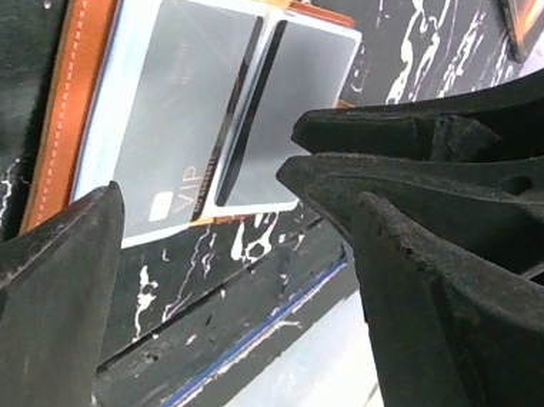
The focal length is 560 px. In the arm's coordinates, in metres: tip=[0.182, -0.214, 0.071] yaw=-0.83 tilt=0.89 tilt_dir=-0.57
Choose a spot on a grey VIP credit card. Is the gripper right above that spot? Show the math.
Grey VIP credit card: pixel (173, 80)
Going straight down, the gripper lands at: (120, 126)
Error right in the image ≈ 0.022 m
Error up in the image ≈ 0.006 m
Image right, in the arm's axes = (cos(yaw), sin(yaw)) = (cos(-0.83), sin(-0.83)) = (0.675, -0.738)
Image up, in the arm's axes = (-sin(yaw), cos(yaw)) = (0.738, 0.675)
Move = error right * image right + error up * image up = 0.022 * (0.675, -0.738) + 0.006 * (0.738, 0.675) = (0.019, -0.012) m
New position = tip + move = (0.182, -0.214) + (0.019, -0.012) = (0.201, -0.226) m
Distance to move = sqrt(0.019^2 + (-0.012)^2) = 0.022 m
Lined up (within 0.02 m)? 0.022 >= 0.02, so no
